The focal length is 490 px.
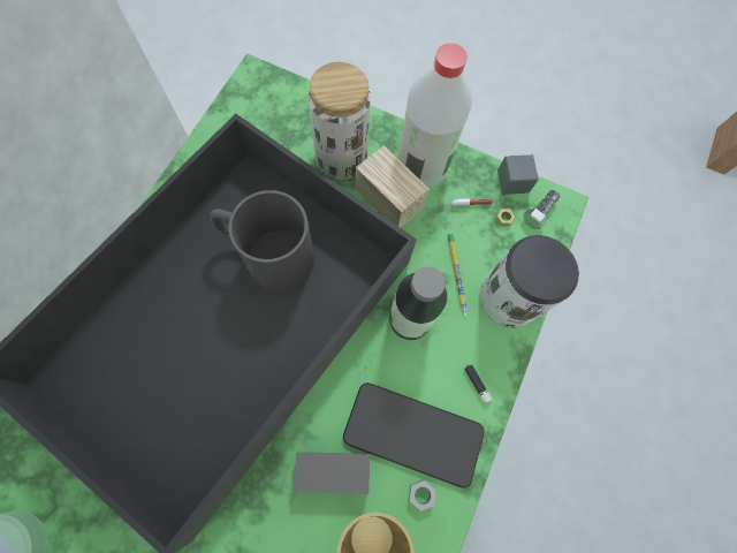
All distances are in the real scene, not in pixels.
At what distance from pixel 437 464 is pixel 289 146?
1.412 ft

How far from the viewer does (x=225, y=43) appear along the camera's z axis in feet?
5.606

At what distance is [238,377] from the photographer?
1.789ft

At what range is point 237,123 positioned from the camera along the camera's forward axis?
576 millimetres

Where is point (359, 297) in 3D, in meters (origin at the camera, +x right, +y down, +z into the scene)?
(-0.010, 0.025, 0.580)

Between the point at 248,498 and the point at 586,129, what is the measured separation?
1604 millimetres

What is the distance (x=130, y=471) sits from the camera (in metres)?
0.510

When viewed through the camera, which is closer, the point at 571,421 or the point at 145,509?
the point at 145,509

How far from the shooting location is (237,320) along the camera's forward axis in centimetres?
56.6

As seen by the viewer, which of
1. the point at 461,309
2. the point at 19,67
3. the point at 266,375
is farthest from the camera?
the point at 19,67

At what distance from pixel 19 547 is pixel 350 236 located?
45.4cm

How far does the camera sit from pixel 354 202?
1.774 feet

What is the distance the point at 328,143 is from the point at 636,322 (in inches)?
49.17

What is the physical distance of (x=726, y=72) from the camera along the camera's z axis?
1751mm

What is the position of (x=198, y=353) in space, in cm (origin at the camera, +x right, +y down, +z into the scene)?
(-19.2, 8.7, 55.2)

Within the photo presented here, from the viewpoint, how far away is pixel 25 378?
0.534m

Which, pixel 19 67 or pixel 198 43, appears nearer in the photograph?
pixel 19 67
